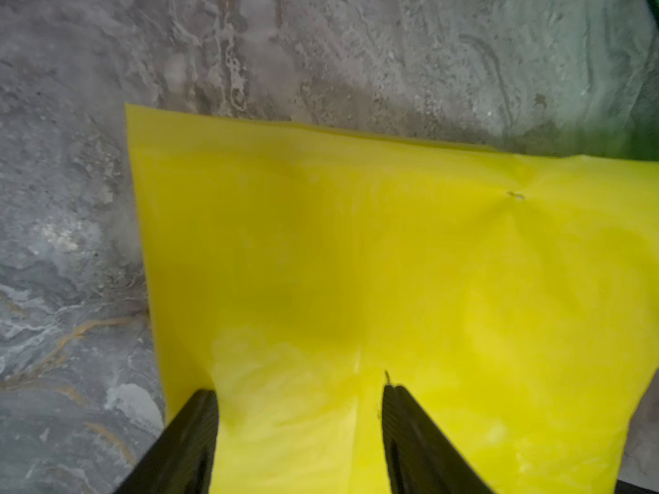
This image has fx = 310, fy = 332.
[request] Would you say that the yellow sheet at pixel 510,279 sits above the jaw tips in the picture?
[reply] yes
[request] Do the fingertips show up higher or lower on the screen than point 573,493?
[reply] higher
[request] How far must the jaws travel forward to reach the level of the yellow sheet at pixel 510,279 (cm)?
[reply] 5
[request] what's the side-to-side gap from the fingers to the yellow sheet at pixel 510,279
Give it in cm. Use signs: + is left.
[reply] -9
